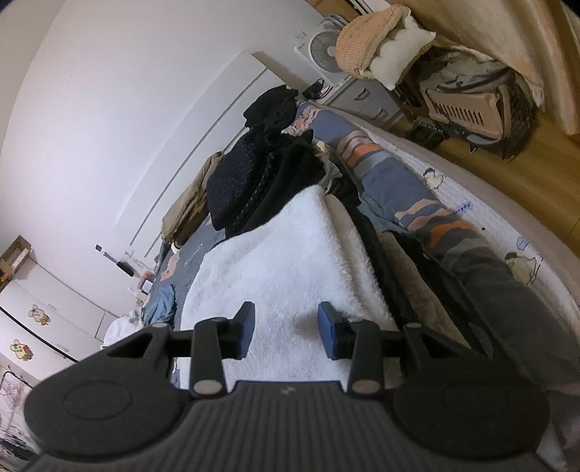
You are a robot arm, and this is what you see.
the surface at x=459, y=269 camera range: 27.1 cm
the surface at x=204, y=224 to the surface at x=332, y=94 straight line: 99.1 cm
point-to-point distance the surface at x=412, y=247–the surface at x=272, y=61: 154.8 cm
